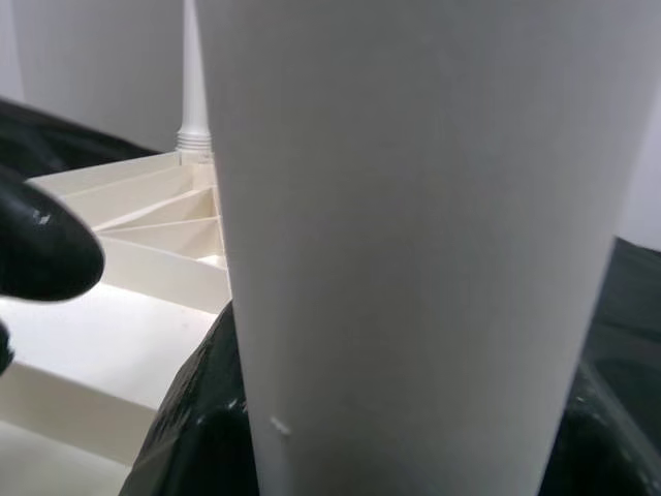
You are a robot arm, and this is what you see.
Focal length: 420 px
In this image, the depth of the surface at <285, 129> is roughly 2.0 inches.
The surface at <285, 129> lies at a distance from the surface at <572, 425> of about 2.3 inches.
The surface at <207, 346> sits 2.6 inches from the camera.
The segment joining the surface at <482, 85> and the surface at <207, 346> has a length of 2.1 inches.
